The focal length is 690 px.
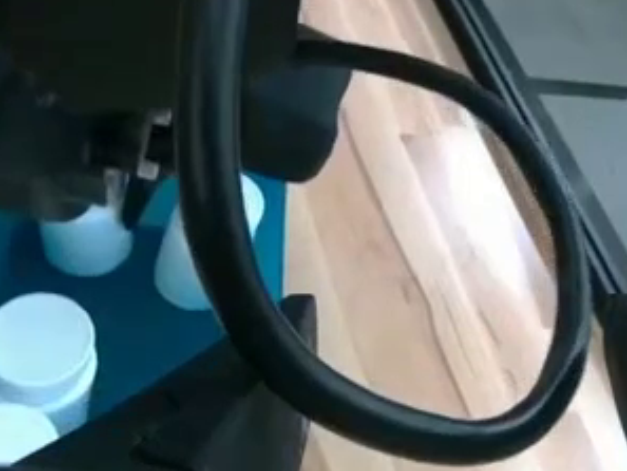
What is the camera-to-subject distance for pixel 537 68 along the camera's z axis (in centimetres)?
225.1

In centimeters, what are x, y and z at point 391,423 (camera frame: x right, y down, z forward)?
(0.9, 2.1, 7.6)

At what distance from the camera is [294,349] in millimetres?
74

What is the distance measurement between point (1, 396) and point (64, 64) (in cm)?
14.9

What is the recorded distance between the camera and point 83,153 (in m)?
0.20

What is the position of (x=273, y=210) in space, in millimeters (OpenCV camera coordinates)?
(-18, -13, 343)

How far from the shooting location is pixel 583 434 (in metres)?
0.40

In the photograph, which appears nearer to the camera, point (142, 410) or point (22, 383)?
point (142, 410)

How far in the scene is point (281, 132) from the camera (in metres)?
0.25

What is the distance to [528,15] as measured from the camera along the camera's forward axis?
2.43m

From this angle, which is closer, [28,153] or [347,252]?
[28,153]

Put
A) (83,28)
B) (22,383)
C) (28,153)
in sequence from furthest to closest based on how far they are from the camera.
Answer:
(22,383), (28,153), (83,28)

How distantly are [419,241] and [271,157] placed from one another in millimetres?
208

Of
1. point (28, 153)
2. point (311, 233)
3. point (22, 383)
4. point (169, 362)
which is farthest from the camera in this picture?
point (311, 233)

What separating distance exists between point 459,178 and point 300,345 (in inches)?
16.80

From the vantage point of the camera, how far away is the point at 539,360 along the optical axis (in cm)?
41.4

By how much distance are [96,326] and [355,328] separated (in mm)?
134

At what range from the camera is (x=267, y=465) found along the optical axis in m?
0.08

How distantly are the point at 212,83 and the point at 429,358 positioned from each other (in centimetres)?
34.4

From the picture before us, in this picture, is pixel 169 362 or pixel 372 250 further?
pixel 372 250

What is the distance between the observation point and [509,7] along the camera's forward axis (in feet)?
7.97

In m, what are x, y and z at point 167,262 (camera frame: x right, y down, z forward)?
(-0.066, 0.013, 0.334)

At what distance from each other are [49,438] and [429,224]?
0.905ft
